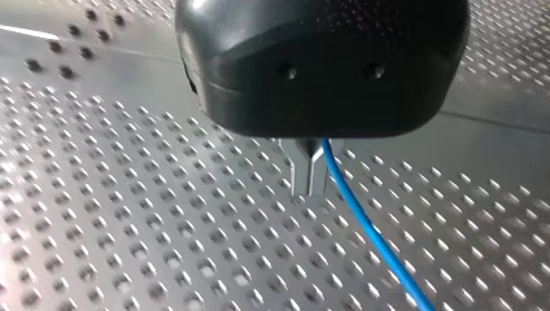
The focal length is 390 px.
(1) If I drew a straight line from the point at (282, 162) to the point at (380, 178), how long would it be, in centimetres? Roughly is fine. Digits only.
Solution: 7
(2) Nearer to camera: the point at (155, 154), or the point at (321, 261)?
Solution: point at (321, 261)
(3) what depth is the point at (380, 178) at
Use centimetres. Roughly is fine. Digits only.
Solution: 27
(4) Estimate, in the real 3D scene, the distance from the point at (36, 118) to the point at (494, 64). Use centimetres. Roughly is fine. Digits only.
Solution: 40
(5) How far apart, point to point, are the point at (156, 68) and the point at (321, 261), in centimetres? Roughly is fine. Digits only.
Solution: 22
